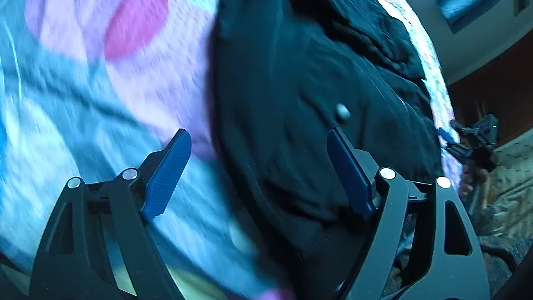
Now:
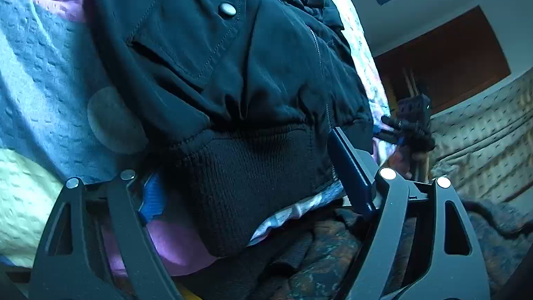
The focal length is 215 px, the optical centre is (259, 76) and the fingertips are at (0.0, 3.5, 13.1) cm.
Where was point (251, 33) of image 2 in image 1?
[362, 133]
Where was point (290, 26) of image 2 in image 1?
[390, 115]
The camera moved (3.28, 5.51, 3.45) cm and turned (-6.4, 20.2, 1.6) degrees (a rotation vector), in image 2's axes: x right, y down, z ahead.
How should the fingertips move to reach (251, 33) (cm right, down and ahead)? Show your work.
Match in image 1: (362, 133)
Lens distortion: too large to triangulate
Depth ≈ 13.8 cm
Right of the camera = (x - centre x) × depth / focal length = (251 - 259) × 13.8 / 215 = -0.5 cm
Down from the camera = (y - centre y) × depth / focal length = (33 - 76) × 13.8 / 215 = -2.8 cm
From the fingertips = (right, down, depth) - fingertips = (-0.5, -2.8, 13.8) - (0.0, 3.5, 13.1) = (-0.5, -6.3, 0.7) cm
If I closed now, would that point be between the fingertips? no
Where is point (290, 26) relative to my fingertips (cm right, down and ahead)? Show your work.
Match in image 1: (390, 115)
Lens distortion: too large to triangulate
Depth ≈ 17.0 cm
Right of the camera ≈ 2.6 cm
Down from the camera ≈ -4.0 cm
From the fingertips = (right, down, depth) - fingertips = (2.6, -4.0, 17.0) - (0.0, 3.5, 13.1) = (2.6, -7.5, 3.9) cm
If I closed now, would that point be between the fingertips? no
